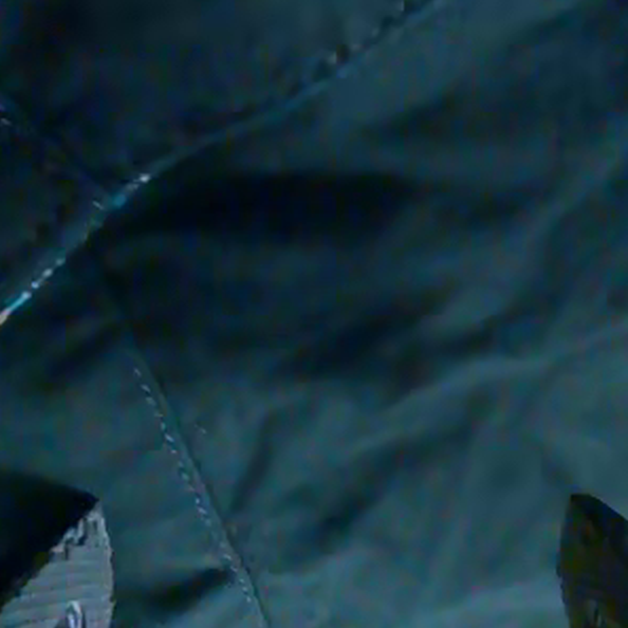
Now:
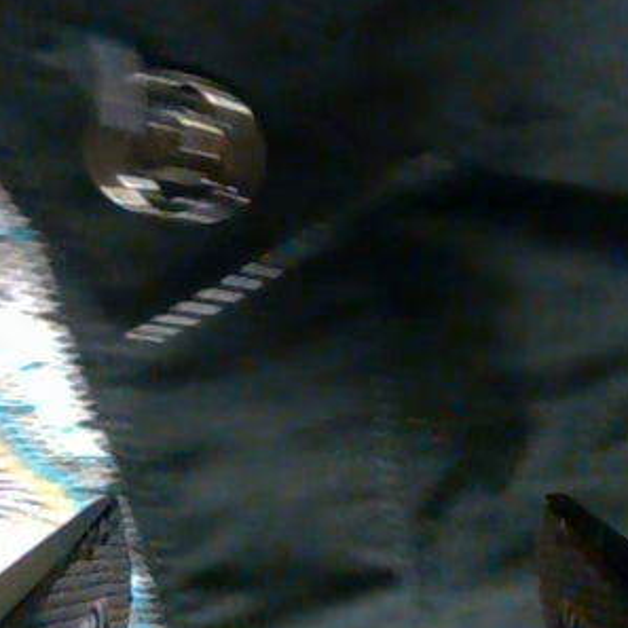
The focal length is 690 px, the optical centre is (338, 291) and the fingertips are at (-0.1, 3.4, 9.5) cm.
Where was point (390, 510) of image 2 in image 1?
[203, 515]
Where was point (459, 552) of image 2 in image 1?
[281, 534]
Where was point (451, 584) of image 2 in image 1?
[284, 565]
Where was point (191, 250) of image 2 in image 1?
out of view
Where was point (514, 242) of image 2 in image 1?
[252, 240]
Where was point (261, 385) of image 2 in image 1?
[24, 441]
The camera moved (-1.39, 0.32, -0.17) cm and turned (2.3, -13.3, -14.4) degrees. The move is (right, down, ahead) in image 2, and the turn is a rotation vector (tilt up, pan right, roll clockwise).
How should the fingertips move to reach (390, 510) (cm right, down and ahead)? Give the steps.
Match in image 1: (203, 515)
Lens distortion: small
With the camera's turn undone = (203, 515) rotated by (-2.3, 13.3, 14.4) degrees = (309, 519)
Disparity in x = 309 - 390 = -81 px
Pixels from centre = 309 - 338 = -29 px
Depth = (focal length · move right - pixels from centre · move ahead) / disparity = (690 · (-1.39) - (-29) · (-0.17)) / (-81) = (-959.1 - 4.93) / (-81) = -964.03 / (-81) = 11.9 cm
Right of the camera = (x - centre x) · depth / focal length = (390 - 338) · 11.9 / 690 = 0.9 cm
Down from the camera = (y - centre y) · depth / focal length = (510 - 291) · 11.9 / 690 = 3.8 cm
Offset = (right, down, depth) - fingertips = (0.9, 3.8, 11.9) - (-0.1, 3.4, 9.5) = (1.0, 0.4, 2.4) cm
Would the fingertips close on that exact spot? no
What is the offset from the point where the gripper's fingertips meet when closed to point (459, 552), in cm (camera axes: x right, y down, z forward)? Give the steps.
Match in image 1: (281, 534)
Lens distortion: small
With the camera's turn undone = (281, 534) rotated by (-2.3, 13.3, 14.4) degrees = (377, 563)
Disparity in x = 377 - 459 = -82 px
Pixels from centre = 377 - 338 = 39 px
Depth = (focal length · move right - pixels from centre · move ahead) / disparity = (690 · (-1.39) - 39 · (-0.17)) / (-82) = (-959.1 - (-6.63)) / (-82) = -952.47 / (-82) = 11.6 cm
Right of the camera = (x - centre x) · depth / focal length = (459 - 338) · 11.6 / 690 = 2.0 cm
Down from the camera = (y - centre y) · depth / focal length = (552 - 291) · 11.6 / 690 = 4.4 cm
Offset = (right, down, depth) - fingertips = (2.0, 4.4, 11.6) - (-0.1, 3.4, 9.5) = (2.1, 1.0, 2.1) cm
Would the fingertips close on that exact spot? no
